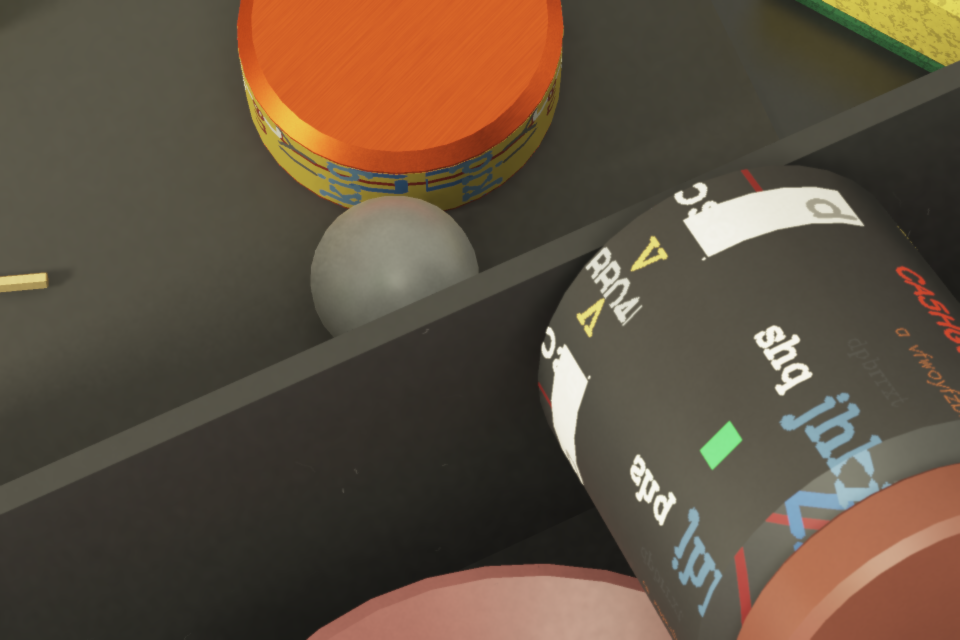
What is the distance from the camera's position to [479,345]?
0.525 metres

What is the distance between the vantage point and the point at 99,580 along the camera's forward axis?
21.40 inches

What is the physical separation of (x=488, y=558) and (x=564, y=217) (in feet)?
0.319

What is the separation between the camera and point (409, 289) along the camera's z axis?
2.118 ft

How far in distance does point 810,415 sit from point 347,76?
0.820ft

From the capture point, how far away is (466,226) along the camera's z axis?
0.696 metres

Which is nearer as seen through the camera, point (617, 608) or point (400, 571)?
point (617, 608)

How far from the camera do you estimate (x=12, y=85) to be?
2.336ft

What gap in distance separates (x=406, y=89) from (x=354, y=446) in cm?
15.4

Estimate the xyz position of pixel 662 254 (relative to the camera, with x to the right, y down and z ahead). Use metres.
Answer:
(0.034, -0.012, 0.491)

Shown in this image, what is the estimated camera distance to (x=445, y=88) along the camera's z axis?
2.204 feet

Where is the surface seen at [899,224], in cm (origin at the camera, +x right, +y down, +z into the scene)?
(9.3, -2.1, 57.9)

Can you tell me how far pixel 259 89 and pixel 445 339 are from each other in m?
0.180

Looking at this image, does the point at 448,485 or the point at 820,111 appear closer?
the point at 448,485

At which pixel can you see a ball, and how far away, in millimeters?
(386, 260), 645 millimeters

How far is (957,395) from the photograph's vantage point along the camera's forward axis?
0.456 m

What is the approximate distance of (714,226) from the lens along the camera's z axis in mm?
491
